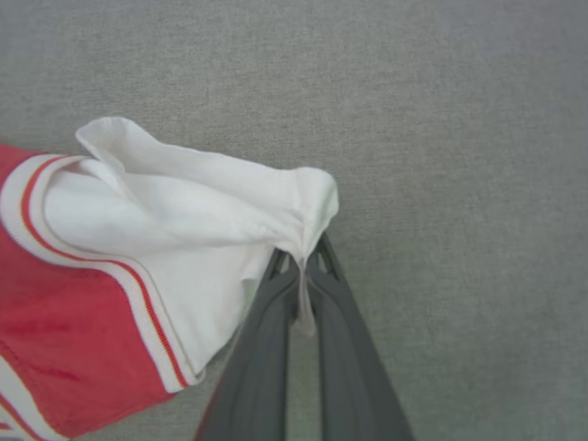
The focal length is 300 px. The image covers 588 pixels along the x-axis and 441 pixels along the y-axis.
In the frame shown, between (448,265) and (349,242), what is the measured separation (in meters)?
0.053

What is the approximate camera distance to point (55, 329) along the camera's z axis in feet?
0.485

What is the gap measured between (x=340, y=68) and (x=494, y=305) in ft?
0.523

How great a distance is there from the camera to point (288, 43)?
0.619ft

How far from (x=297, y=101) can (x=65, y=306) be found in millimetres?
166

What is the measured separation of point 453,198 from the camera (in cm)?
16.1

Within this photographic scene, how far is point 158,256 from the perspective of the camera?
14.2 cm

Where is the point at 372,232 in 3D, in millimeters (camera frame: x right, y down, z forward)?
(42, 6, 160)

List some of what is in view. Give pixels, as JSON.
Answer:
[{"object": "sleeve", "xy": [185, 201]}]

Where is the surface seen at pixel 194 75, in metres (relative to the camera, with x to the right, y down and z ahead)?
(-0.062, -0.091, 0.185)

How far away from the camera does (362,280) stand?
155mm

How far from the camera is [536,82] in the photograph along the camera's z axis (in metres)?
0.176

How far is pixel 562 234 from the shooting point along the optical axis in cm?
15.3

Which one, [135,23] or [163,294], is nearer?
[163,294]

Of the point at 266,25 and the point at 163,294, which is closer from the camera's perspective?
the point at 163,294

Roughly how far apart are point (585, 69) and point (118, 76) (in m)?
0.299

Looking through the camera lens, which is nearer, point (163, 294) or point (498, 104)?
point (163, 294)

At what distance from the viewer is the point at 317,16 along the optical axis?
0.635ft
